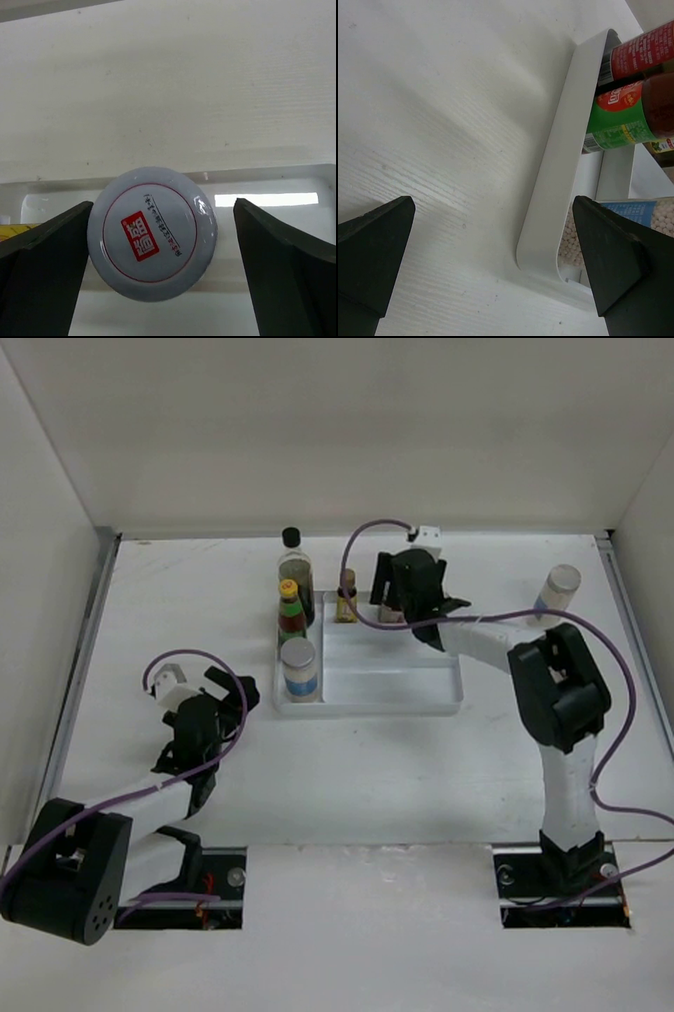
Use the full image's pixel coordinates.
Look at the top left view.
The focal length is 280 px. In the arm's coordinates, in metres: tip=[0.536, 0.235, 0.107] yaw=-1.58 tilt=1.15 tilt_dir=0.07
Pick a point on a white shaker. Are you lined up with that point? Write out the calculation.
White shaker: at (152, 233)
Going straight down, the gripper lands at: (164, 206)
Error right in the picture ≈ 0.000 m
Error up in the picture ≈ -0.015 m
Picture right, in the arm's axes = (cos(yaw), sin(yaw)) = (cos(-1.58), sin(-1.58)) = (-0.009, -1.000)
Picture up, in the arm's axes = (-sin(yaw), cos(yaw)) = (1.000, -0.009)
Move = error right × picture right + error up × picture up = 0.000 × (-0.009, -1.000) + (-0.015) × (1.000, -0.009) = (-0.015, 0.000) m
New position = tip + move = (0.536, 0.235) + (-0.015, 0.000) = (0.521, 0.235) m
Distance to move = √((-0.015)² + 0.000²) = 0.015 m
Lined up (within 0.02 m)? 0.015 < 0.02, so yes
